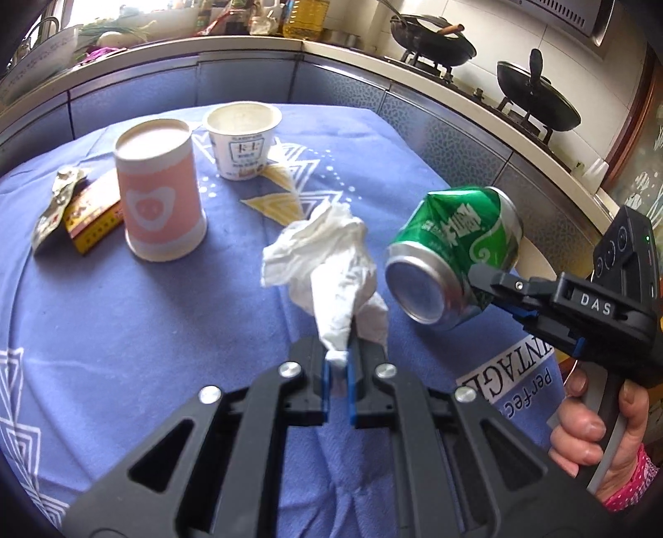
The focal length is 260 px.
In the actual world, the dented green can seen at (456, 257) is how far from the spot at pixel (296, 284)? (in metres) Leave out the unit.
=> 0.096
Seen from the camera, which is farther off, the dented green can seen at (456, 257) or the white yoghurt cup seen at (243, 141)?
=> white yoghurt cup
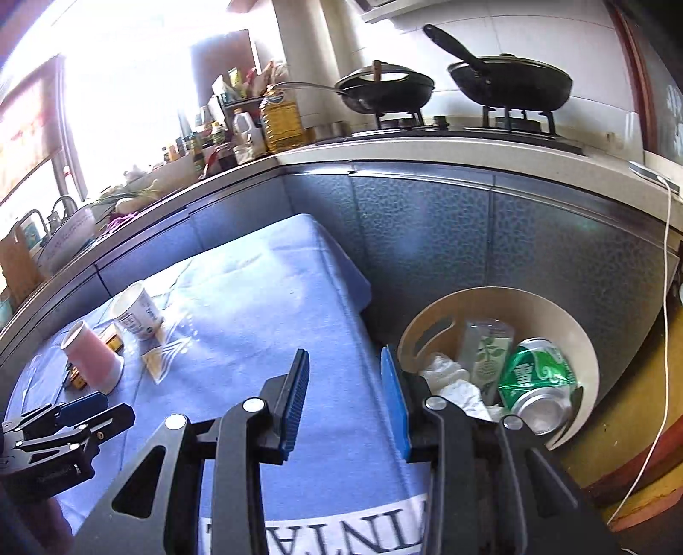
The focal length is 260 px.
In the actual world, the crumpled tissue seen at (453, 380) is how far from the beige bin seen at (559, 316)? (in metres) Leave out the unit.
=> 0.148
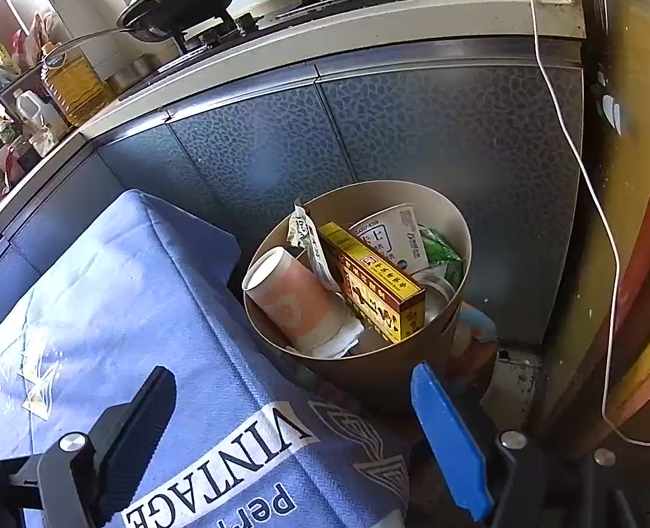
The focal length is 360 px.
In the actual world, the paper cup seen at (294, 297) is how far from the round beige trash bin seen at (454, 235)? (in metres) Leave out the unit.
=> 0.160
